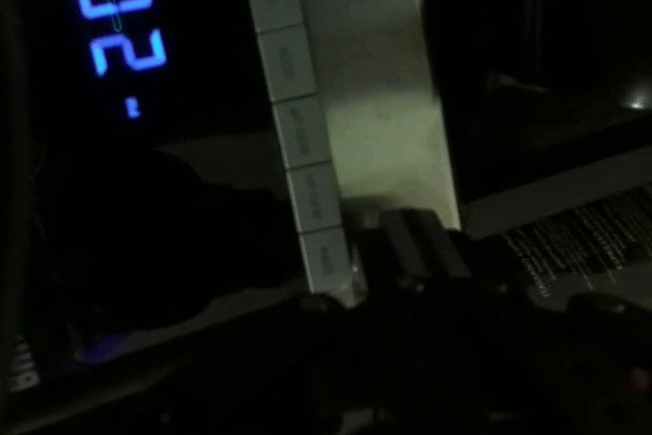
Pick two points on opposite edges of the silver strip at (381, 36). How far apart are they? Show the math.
Actual span ≈ 2.9 cm
Edges: (311, 48), (422, 29)
Apparent span = sqrt((422 - 311)^2 + (48 - 29)^2) = 113 px
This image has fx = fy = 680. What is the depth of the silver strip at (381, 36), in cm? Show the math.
Depth = focal length * actual span / apparent span = 680 * 2.9 / 113 = 17.5 cm
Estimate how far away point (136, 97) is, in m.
0.15
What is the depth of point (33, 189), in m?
0.14
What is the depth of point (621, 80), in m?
0.16
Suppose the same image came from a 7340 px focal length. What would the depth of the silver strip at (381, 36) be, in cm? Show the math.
Depth = focal length * actual span / apparent span = 7340 * 2.9 / 113 = 188.4 cm
